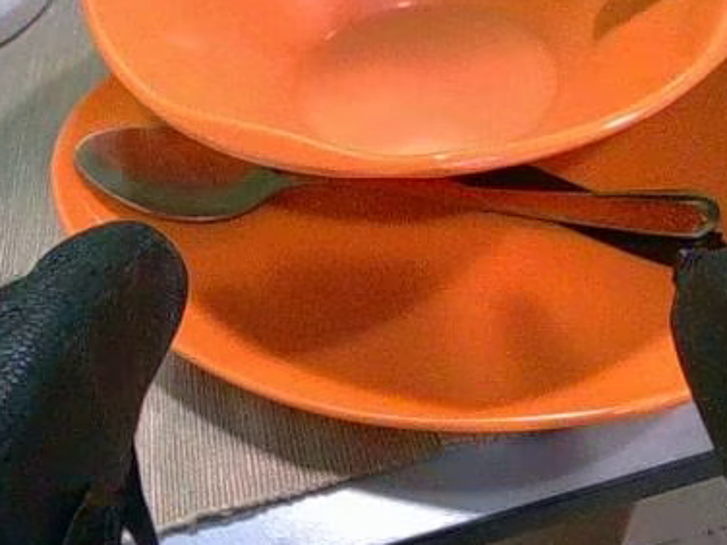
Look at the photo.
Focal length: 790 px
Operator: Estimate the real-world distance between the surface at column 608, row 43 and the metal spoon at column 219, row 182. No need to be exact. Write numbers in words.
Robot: Twelve centimetres.
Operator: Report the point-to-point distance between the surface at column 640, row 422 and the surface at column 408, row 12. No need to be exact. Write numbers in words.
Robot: Seventeen centimetres.
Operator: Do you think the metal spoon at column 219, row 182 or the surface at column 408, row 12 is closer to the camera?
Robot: The metal spoon at column 219, row 182.
